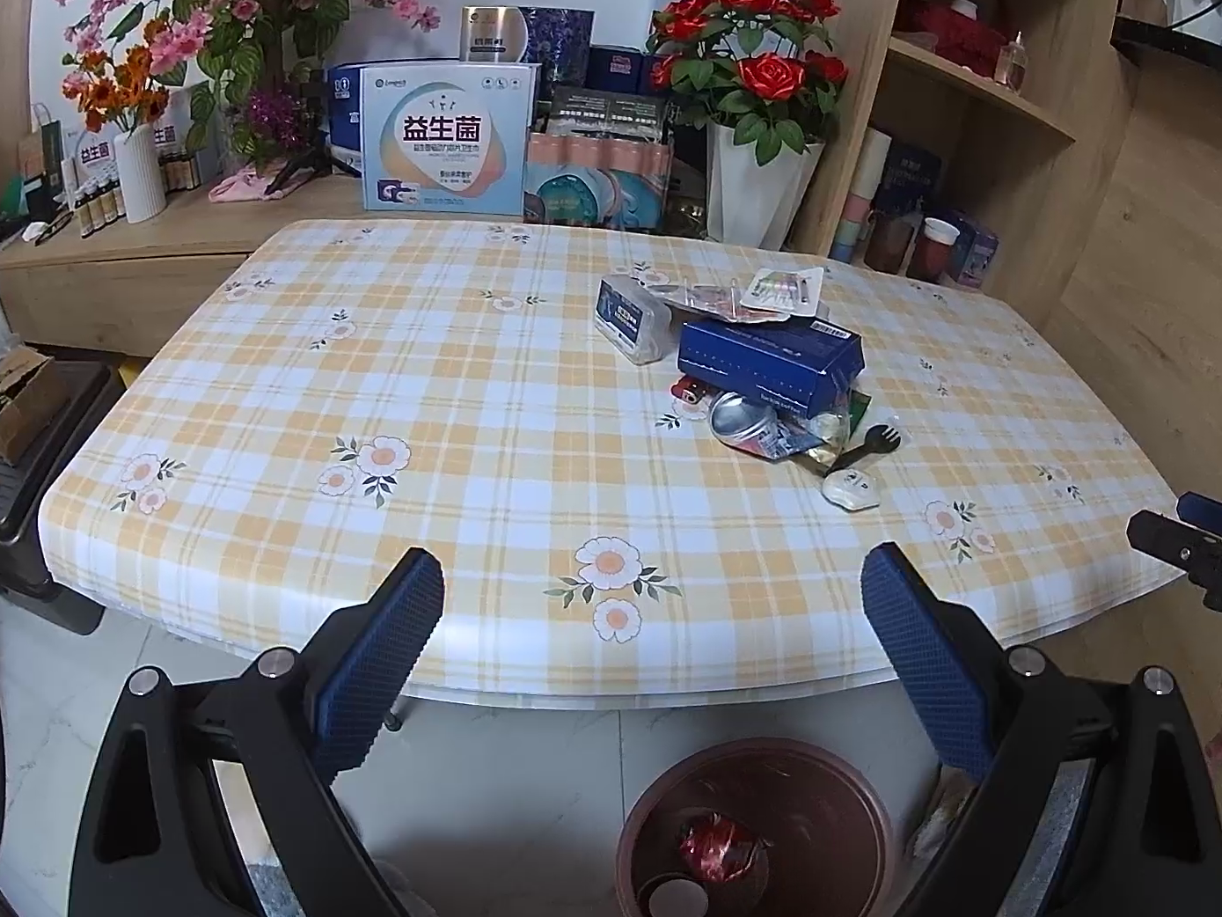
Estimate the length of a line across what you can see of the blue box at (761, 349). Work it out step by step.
Physical size ≈ 13.5 cm
Edge pixels: (688, 322), (852, 383)
Size in pixels = √((852 - 688)² + (383 - 322)²) = 175 px
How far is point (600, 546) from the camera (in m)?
0.319
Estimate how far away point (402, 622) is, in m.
0.089
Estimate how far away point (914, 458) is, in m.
0.432
